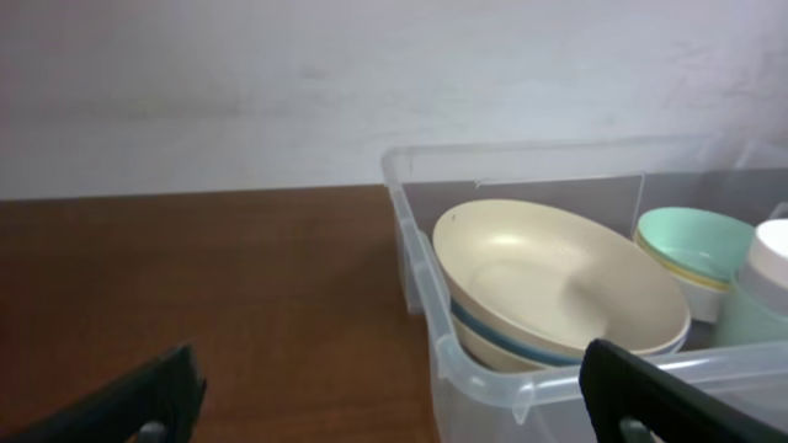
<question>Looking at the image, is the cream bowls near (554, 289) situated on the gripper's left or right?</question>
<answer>The cream bowls near (554, 289)? right.</answer>
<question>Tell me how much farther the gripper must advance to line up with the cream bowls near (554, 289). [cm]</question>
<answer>The cream bowls near (554, 289) is 24.0 cm ahead.</answer>
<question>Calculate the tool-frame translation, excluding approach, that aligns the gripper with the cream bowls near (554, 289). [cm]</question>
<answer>It's 15.0 cm right and 15.1 cm down in the gripper's frame.</answer>
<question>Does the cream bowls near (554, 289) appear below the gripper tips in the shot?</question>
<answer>No.</answer>
